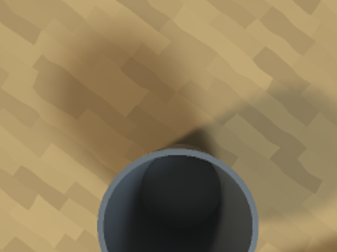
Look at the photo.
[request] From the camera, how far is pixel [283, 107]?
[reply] About 37.3 centimeters
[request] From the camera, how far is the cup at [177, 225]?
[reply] About 38.1 centimeters
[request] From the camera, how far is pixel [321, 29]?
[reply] About 36.6 centimeters
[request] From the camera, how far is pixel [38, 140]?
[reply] About 38.1 centimeters
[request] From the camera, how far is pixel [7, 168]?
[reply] About 38.4 centimeters
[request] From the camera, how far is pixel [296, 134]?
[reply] About 37.5 centimeters
